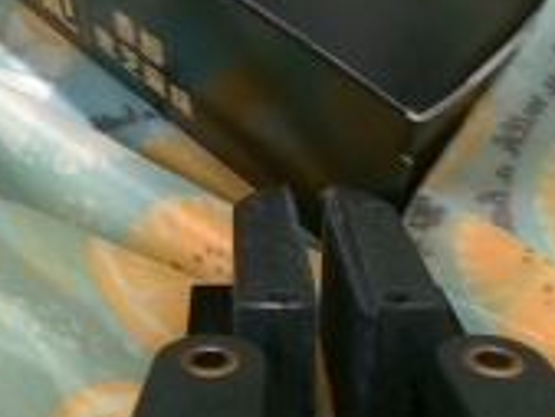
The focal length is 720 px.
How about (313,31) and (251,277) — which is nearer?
(251,277)

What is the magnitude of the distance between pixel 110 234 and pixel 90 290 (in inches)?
0.85

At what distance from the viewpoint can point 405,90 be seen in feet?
0.37

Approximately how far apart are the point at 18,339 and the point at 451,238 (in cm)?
7.1

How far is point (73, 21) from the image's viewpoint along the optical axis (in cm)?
16.4

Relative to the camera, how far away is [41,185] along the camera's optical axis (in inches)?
4.77

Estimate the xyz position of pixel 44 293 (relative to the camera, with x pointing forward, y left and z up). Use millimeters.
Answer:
(92, 31, -11)

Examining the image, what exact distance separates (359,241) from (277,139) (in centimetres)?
4.6

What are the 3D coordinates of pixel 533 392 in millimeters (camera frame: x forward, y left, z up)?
(65, -23, -17)

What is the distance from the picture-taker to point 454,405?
0.212 ft

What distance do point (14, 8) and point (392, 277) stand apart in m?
0.14

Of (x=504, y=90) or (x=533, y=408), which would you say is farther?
(x=504, y=90)

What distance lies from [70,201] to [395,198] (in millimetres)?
55

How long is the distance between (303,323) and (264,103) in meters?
0.07

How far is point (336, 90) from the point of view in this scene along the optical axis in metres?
0.12

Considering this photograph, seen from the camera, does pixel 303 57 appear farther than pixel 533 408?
Yes

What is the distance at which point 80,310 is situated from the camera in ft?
0.30

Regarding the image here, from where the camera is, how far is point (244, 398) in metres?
0.06

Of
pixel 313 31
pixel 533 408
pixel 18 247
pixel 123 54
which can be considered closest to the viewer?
pixel 533 408

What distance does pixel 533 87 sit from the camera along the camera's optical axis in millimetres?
126

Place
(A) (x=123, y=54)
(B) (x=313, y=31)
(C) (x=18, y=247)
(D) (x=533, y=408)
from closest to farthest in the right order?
(D) (x=533, y=408) < (C) (x=18, y=247) < (B) (x=313, y=31) < (A) (x=123, y=54)

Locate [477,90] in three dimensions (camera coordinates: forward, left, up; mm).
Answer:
(118, -33, 19)

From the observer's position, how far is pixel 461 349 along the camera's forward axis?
0.07 meters
